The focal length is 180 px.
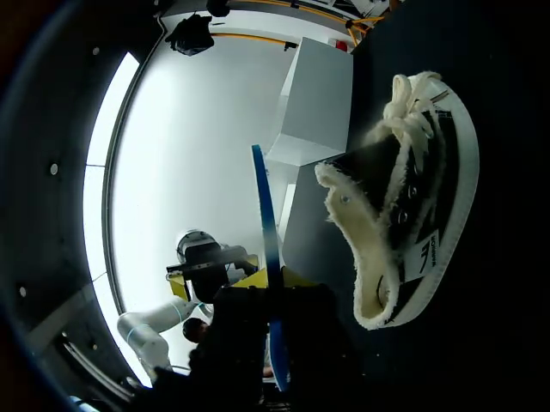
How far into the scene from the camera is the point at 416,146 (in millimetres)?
86

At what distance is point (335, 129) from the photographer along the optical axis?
1.110 feet

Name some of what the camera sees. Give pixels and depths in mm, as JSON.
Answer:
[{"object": "black canvas sneaker", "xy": [404, 207], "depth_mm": 85}]

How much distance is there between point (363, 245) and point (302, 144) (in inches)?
10.66

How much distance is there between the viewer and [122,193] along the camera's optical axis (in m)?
1.364

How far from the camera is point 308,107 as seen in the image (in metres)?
0.324

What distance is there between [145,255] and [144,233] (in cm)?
24.1

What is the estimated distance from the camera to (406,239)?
87 mm

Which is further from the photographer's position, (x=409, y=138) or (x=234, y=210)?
(x=234, y=210)

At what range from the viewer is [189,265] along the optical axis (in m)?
0.248

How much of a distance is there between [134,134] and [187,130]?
2.147ft

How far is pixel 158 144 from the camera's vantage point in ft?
4.497

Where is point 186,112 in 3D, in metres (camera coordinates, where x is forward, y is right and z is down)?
(1.370, -0.840, -0.850)

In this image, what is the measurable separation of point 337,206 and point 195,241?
0.916ft

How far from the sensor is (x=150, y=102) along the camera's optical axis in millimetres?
1297

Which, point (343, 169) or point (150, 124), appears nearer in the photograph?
point (343, 169)

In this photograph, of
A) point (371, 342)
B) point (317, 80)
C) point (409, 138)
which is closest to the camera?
point (409, 138)

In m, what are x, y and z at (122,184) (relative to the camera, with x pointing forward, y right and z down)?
(1.355, -1.591, -0.202)
